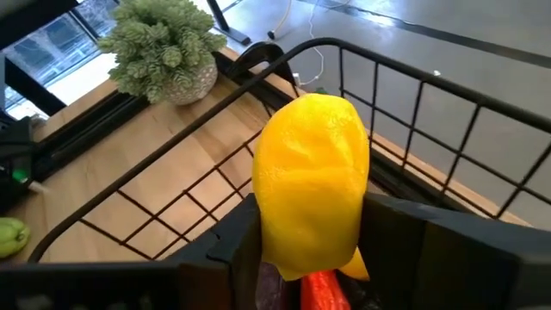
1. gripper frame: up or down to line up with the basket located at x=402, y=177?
Down.
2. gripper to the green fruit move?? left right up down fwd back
Left 326 millimetres, down 141 millimetres, forward 179 millimetres.
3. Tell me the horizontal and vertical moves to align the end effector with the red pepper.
Right 15 millimetres, down 87 millimetres.
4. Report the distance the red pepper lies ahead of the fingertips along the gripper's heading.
~35 millimetres.
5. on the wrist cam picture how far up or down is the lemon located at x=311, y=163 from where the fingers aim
Up 22 millimetres.
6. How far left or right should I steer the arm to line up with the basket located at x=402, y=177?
Right 89 millimetres.
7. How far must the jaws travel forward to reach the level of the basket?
~111 millimetres.
